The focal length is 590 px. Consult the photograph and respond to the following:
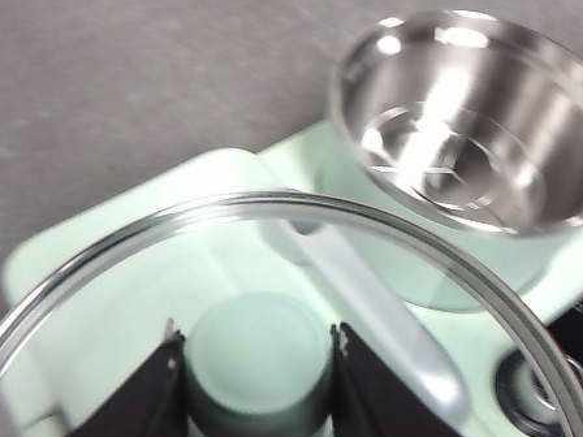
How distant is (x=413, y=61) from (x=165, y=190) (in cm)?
16.9

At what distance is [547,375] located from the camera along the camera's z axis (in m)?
0.16

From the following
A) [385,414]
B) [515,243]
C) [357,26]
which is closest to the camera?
[385,414]

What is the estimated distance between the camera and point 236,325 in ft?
0.36

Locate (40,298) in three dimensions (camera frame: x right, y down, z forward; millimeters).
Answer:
(-69, 22, 160)

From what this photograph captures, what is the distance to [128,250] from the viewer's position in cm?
17.5

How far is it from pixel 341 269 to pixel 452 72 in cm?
16.7

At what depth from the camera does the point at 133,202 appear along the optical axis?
337mm

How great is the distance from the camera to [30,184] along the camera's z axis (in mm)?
438

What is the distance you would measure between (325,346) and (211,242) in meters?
0.23

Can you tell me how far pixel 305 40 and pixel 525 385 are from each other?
0.36 m

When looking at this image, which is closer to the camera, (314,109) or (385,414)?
(385,414)

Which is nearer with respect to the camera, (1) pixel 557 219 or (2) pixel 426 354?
(2) pixel 426 354

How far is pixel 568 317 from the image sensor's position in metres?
0.35

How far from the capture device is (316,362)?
106 mm

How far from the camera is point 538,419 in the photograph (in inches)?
12.40

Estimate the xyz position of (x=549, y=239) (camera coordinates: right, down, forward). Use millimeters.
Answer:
(124, 10, 293)

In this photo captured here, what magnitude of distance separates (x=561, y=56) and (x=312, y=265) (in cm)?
20.0

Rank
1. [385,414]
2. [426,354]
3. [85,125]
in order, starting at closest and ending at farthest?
[385,414]
[426,354]
[85,125]

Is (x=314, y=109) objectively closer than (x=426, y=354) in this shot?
No

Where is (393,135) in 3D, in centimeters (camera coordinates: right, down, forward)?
(6.4, -5.2, 37.5)

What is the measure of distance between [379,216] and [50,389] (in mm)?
192

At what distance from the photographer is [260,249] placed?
329 mm
